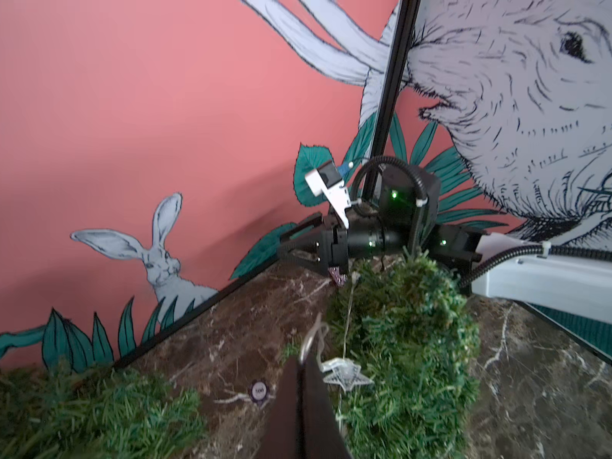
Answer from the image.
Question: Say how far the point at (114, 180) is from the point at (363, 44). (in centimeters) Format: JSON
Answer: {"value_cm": 56.7}

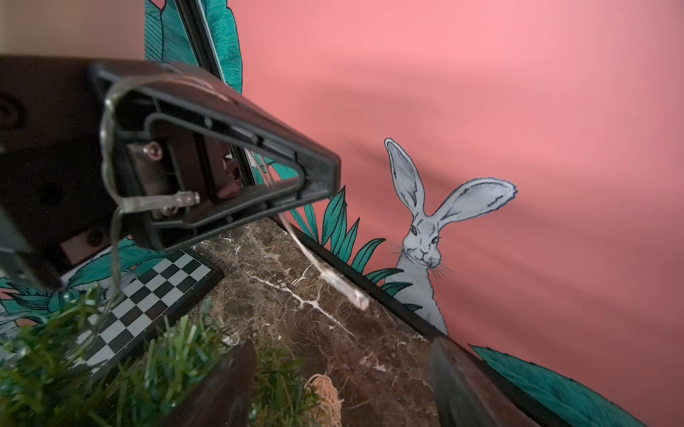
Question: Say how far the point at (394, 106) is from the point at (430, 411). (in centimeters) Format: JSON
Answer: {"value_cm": 39.8}

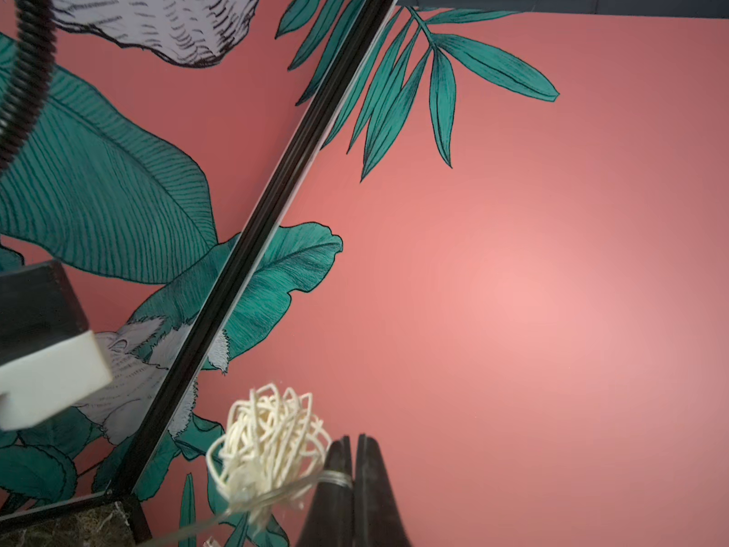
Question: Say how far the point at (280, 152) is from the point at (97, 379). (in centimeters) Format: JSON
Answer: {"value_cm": 49.3}

